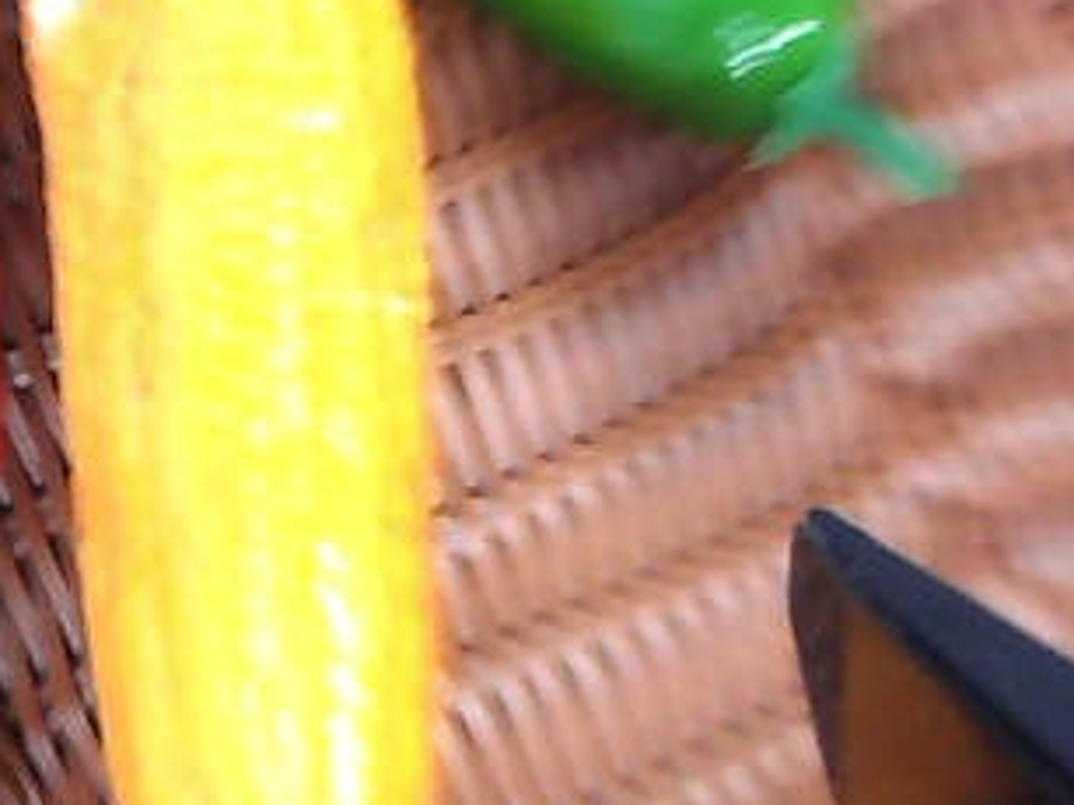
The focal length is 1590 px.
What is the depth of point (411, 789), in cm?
17.4
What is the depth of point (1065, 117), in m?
0.19
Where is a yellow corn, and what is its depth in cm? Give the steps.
Position in the image: (218, 19)
Opposite edges: (69, 427), (424, 391)
Apparent size = √((424 - 69)² + (427 - 391)²) = 357 px
Actual size ≈ 4.1 cm
Distance from the camera = focal length × actual size / apparent size = 1590 × 4.1 / 357 = 18.3 cm
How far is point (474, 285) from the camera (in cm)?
22.4
